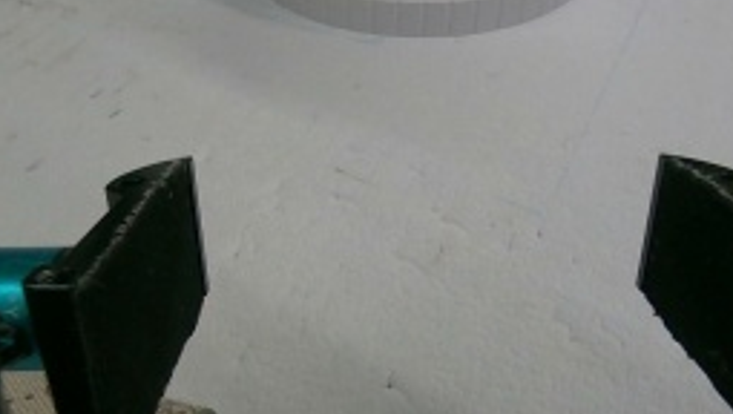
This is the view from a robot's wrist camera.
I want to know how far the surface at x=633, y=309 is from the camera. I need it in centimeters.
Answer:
16.3 centimeters
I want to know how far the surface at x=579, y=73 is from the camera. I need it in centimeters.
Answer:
23.0 centimeters
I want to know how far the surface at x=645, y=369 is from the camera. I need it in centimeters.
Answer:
15.1 centimeters
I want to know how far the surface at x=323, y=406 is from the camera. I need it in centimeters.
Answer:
14.5 centimeters
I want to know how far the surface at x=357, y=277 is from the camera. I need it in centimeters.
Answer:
17.0 centimeters
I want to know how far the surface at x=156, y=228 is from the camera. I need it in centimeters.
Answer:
9.4 centimeters
